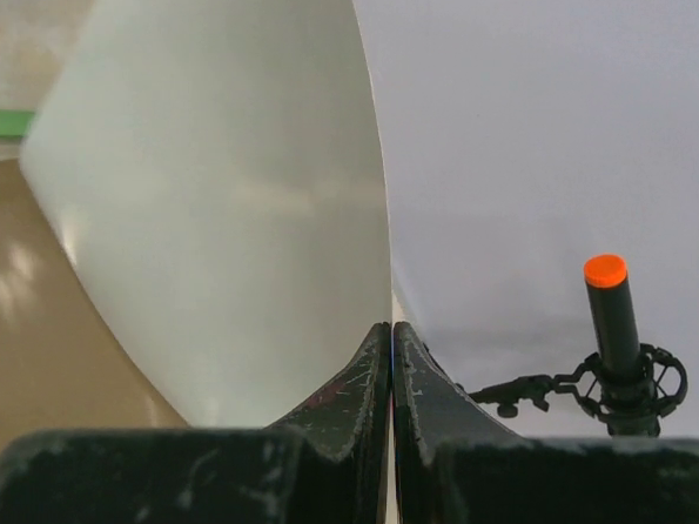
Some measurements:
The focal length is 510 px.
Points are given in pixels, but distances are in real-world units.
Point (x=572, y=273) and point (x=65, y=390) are 47.4 cm apart.
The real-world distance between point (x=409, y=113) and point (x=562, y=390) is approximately 34.6 cm.
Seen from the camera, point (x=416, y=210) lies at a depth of 62.8 cm.
